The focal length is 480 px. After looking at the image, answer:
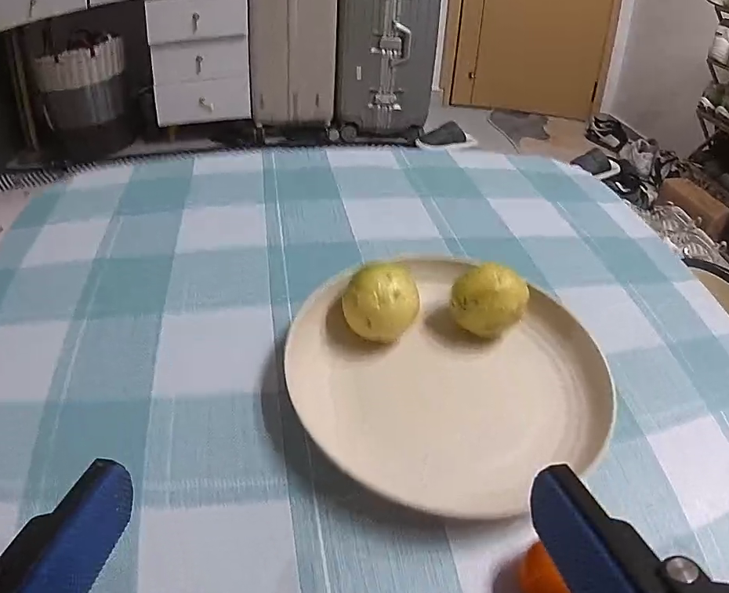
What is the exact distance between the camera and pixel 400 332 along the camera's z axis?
11.47 inches

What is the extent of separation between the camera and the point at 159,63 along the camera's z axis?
1399 millimetres

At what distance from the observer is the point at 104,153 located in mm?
1521

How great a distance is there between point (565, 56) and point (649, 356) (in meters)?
2.336

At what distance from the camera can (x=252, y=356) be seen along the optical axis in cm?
29.5

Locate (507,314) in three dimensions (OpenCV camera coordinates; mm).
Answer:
(89, 11, 291)

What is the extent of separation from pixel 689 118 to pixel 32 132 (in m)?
2.796

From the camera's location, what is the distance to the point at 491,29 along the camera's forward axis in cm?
197.5

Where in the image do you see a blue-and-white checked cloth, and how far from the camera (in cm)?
[188, 274], 35.3 cm

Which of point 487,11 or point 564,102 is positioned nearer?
point 487,11

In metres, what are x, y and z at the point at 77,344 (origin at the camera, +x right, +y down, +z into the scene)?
(-0.195, 0.031, 0.287)

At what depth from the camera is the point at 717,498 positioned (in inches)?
8.95

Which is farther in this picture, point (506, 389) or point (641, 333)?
point (641, 333)

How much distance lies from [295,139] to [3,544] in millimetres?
1635

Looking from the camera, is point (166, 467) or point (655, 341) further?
point (655, 341)

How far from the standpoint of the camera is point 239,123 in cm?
163.6

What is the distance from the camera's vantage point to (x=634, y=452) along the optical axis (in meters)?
0.255

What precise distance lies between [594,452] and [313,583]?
0.524 feet

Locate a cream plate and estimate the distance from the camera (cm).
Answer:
(447, 431), 25.9 cm
